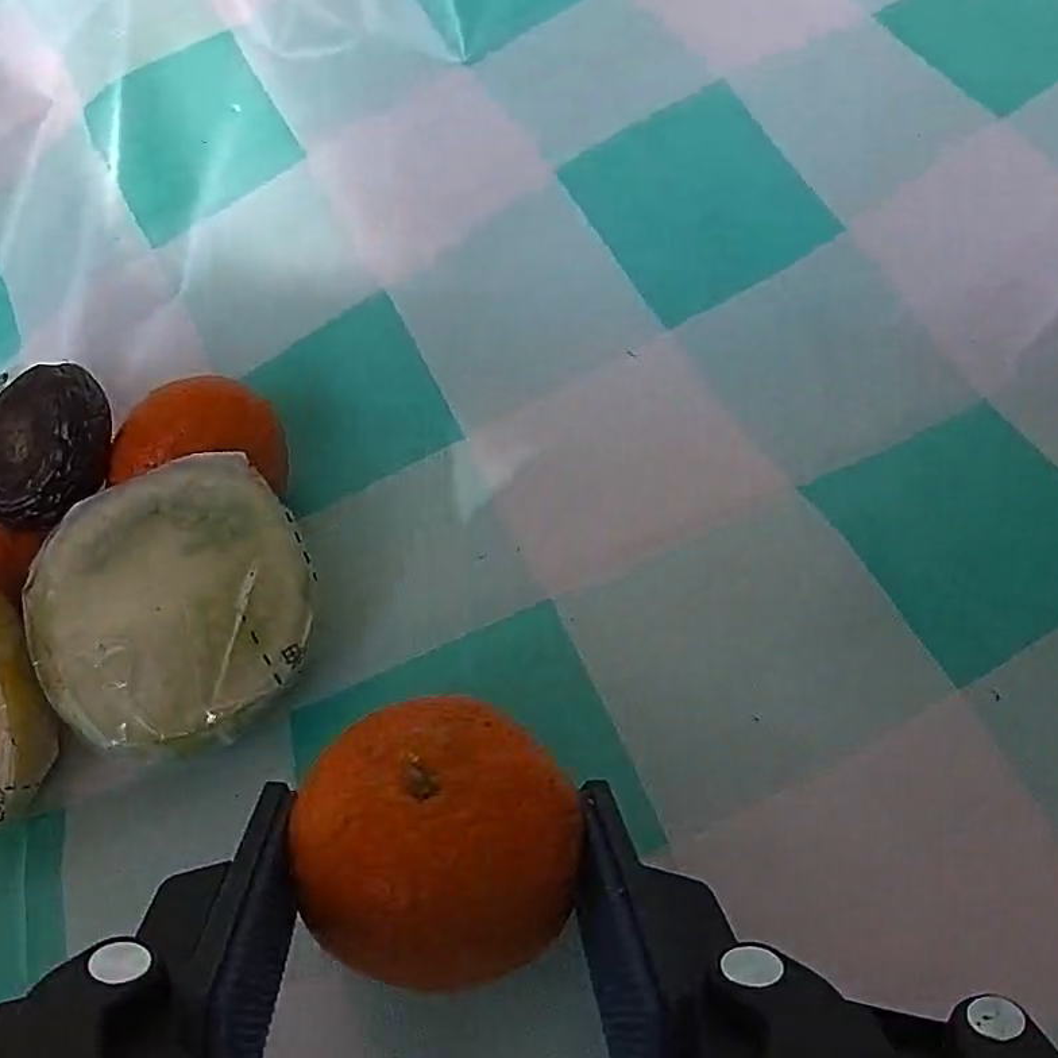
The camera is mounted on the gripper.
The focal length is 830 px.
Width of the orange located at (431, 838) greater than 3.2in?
no
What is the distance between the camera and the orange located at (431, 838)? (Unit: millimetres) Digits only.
94
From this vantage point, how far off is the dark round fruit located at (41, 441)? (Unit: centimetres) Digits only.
16.7
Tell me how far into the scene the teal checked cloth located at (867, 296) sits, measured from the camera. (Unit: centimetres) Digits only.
16.9
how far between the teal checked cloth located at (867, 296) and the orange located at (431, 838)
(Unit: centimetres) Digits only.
16.2
